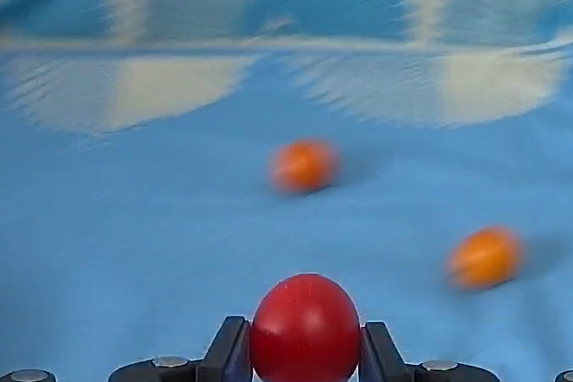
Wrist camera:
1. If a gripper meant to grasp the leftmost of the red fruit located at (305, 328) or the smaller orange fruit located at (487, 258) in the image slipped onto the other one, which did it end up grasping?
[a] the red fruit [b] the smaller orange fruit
b
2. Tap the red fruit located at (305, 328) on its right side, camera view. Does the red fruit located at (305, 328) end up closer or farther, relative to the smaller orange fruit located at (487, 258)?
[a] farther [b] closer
a
